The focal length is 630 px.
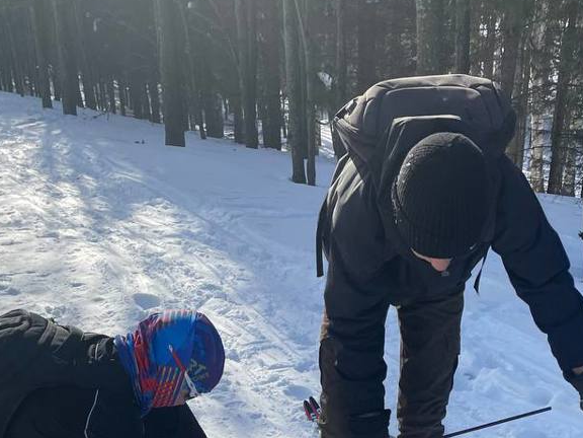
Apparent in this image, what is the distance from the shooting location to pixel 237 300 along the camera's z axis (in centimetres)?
546

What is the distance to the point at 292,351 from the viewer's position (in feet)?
15.0

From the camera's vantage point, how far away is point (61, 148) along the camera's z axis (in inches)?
507

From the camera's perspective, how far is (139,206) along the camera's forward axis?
847cm

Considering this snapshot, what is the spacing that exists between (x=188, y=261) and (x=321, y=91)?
48.1 feet

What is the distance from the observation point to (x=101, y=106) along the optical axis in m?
34.9

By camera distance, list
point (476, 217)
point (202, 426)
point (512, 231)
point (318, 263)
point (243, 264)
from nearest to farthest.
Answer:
1. point (476, 217)
2. point (512, 231)
3. point (318, 263)
4. point (202, 426)
5. point (243, 264)

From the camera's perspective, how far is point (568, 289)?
232 cm

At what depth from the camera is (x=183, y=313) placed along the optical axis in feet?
7.94

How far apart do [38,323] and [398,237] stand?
4.85 feet

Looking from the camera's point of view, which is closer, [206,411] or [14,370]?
[14,370]

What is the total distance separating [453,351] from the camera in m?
2.68

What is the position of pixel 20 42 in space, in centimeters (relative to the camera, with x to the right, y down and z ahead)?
(-1468, -958, 3521)

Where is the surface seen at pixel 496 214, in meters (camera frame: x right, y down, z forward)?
(0.74, -0.02, 2.23)

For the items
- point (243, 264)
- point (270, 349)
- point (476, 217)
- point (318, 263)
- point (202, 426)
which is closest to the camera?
point (476, 217)

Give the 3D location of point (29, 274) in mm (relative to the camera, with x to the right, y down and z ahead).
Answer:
(-2415, 514, 5911)

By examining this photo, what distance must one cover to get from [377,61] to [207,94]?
29.3 feet

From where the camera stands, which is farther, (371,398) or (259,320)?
(259,320)

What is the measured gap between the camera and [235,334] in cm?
483

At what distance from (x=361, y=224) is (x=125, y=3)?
26.2 m

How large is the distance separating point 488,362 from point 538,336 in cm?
57

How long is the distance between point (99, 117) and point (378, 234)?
2044 cm

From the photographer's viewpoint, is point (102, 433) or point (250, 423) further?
point (250, 423)
